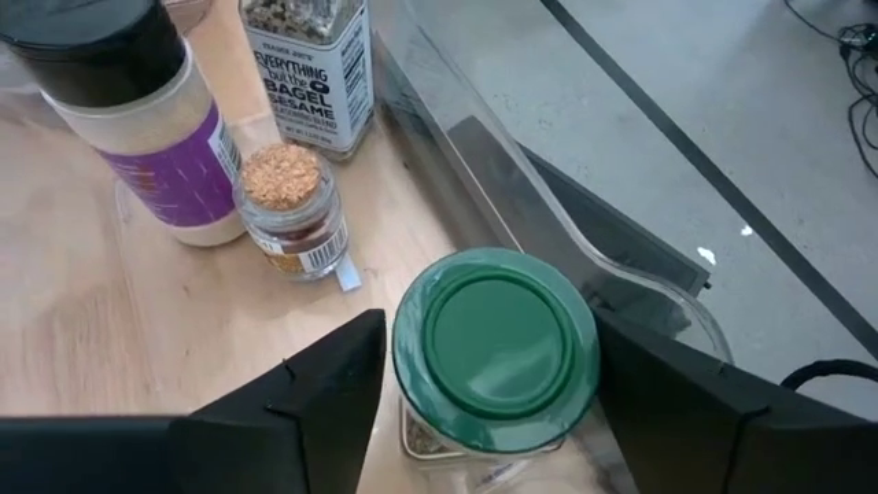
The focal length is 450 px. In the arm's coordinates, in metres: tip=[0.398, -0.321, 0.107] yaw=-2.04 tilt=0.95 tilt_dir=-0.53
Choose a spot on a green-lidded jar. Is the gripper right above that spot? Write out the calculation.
Green-lidded jar: at (495, 342)
Where the gripper would land: (484, 324)
Gap right in the image ≈ -0.001 m
Gap up in the image ≈ -0.012 m
Image right, in the arm's axes = (cos(yaw), sin(yaw)) = (cos(-2.04), sin(-2.04)) = (-0.452, -0.892)
Image up, in the arm's axes = (-sin(yaw), cos(yaw)) = (0.892, -0.452)
Move = gap right × image right + gap up × image up = -0.001 × (-0.452, -0.892) + (-0.012) × (0.892, -0.452) = (-0.010, 0.006) m
Target = tip + move = (0.398, -0.321) + (-0.010, 0.006) = (0.388, -0.315) m
Distance to move = √((-0.010)² + 0.006²) = 0.012 m
Lined up (within 0.02 m)? 0.012 < 0.02, so yes
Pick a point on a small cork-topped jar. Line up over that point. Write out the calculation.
Small cork-topped jar: at (287, 206)
Where the gripper would land: (484, 324)
Gap right in the image ≈ -0.067 m
Gap up in the image ≈ 0.064 m
Image right, in the arm's axes = (cos(yaw), sin(yaw)) = (cos(-2.04), sin(-2.04)) = (-0.452, -0.892)
Image up, in the arm's axes = (-sin(yaw), cos(yaw)) = (0.892, -0.452)
Move = gap right × image right + gap up × image up = -0.067 × (-0.452, -0.892) + 0.064 × (0.892, -0.452) = (0.087, 0.031) m
Target = tip + move = (0.398, -0.321) + (0.087, 0.031) = (0.485, -0.290) m
Distance to move = √(0.087² + 0.031²) = 0.092 m
Lined up already (within 0.02 m)? 0.092 ≥ 0.02, so no
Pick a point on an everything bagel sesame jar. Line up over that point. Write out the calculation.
Everything bagel sesame jar: at (309, 69)
Where the gripper would land: (484, 324)
Gap right in the image ≈ -0.065 m
Gap up in the image ≈ 0.124 m
Image right, in the arm's axes = (cos(yaw), sin(yaw)) = (cos(-2.04), sin(-2.04)) = (-0.452, -0.892)
Image up, in the arm's axes = (-sin(yaw), cos(yaw)) = (0.892, -0.452)
Move = gap right × image right + gap up × image up = -0.065 × (-0.452, -0.892) + 0.124 × (0.892, -0.452) = (0.140, 0.002) m
Target = tip + move = (0.398, -0.321) + (0.140, 0.002) = (0.538, -0.319) m
Distance to move = √(0.140² + 0.002²) = 0.140 m
Lined up already (within 0.02 m)? 0.140 ≥ 0.02, so no
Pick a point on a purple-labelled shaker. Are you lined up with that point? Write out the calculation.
Purple-labelled shaker: at (137, 124)
Where the gripper would land: (484, 324)
Gap right in the image ≈ -0.111 m
Gap up in the image ≈ 0.070 m
Image right, in the arm's axes = (cos(yaw), sin(yaw)) = (cos(-2.04), sin(-2.04)) = (-0.452, -0.892)
Image up, in the arm's axes = (-sin(yaw), cos(yaw)) = (0.892, -0.452)
Move = gap right × image right + gap up × image up = -0.111 × (-0.452, -0.892) + 0.070 × (0.892, -0.452) = (0.113, 0.067) m
Target = tip + move = (0.398, -0.321) + (0.113, 0.067) = (0.511, -0.254) m
Distance to move = √(0.113² + 0.067²) = 0.131 m
Lined up (within 0.02 m)? 0.131 ≥ 0.02, so no
